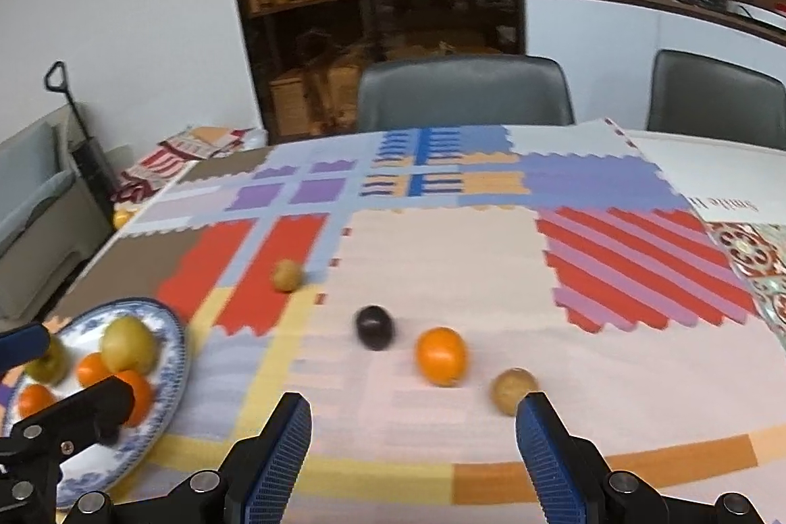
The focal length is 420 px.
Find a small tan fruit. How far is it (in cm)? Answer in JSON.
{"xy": [510, 385], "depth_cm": 22.4}
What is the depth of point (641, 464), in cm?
19.5
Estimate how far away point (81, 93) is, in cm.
136.6
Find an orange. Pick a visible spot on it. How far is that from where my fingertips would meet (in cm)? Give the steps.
Where the fingertips would meet: at (417, 403), depth ≈ 12.9 cm
Orange: at (439, 348), depth ≈ 24.5 cm
Forward = object depth - fingertip depth = 24.5 - 12.9 = 11.6 cm
Right of the fingertips ≈ 1.4 cm
Down from the fingertips ≈ -0.1 cm
Distance = sqrt(forward^2 + right^2 + down^2) = sqrt(11.6^2 + 1.4^2 + (-0.1)^2) = 11.7 cm
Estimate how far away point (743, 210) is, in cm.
39.1
